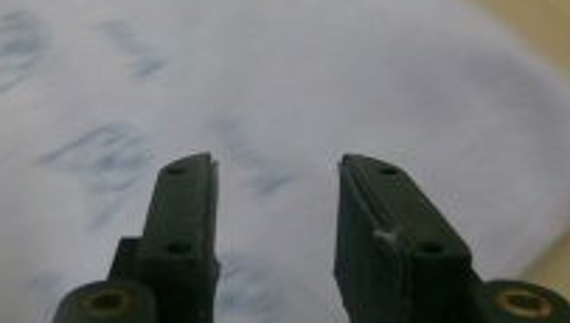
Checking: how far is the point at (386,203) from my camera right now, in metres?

0.089 metres

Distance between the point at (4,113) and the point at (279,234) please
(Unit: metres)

0.093 metres

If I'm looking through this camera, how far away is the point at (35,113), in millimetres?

178 millimetres

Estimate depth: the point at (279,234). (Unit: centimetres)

15.6 centimetres

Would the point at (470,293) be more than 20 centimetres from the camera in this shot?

nope

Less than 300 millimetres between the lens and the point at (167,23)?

yep

